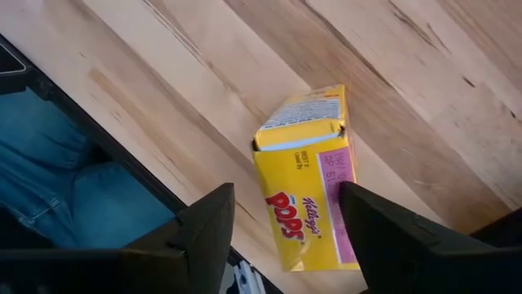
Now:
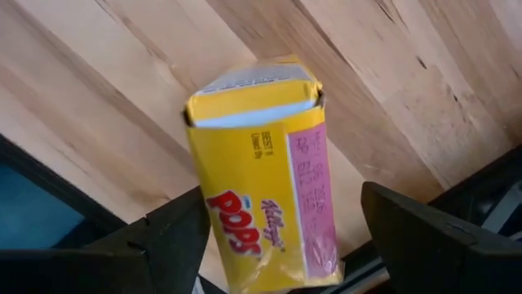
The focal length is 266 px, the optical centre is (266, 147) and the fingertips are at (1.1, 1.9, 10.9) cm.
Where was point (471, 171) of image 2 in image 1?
out of view
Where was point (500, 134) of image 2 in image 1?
out of view
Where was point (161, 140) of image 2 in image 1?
[233, 155]
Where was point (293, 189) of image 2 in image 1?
[324, 190]
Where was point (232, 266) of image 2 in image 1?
[283, 248]
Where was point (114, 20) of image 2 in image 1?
[202, 64]
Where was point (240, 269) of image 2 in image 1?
[289, 250]
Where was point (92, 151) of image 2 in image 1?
[184, 164]
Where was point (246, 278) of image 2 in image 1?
[294, 257]
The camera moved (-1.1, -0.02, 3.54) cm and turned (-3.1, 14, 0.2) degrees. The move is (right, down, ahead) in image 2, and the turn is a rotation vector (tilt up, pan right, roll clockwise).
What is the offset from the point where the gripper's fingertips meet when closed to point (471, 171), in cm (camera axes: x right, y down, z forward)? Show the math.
Same point in image 1: out of view, so can't triangulate
Depth: about 21.6 cm
Right of the camera: about 16.9 cm
Down from the camera: about 1.9 cm
Offset = (right, down, depth) - fingertips = (16.9, 1.9, 21.6) - (1.1, 1.9, 10.9) = (15.8, 0.0, 10.7) cm
Is that point where the fingertips would close? no
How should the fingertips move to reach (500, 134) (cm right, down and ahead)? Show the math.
Same point in image 1: out of view, so can't triangulate
Depth: about 20.3 cm
Right of the camera: about 18.1 cm
Down from the camera: about -1.0 cm
Offset = (right, down, depth) - fingertips = (18.1, -1.0, 20.3) - (1.1, 1.9, 10.9) = (17.0, -2.9, 9.4) cm
Is that point where the fingertips would close? no
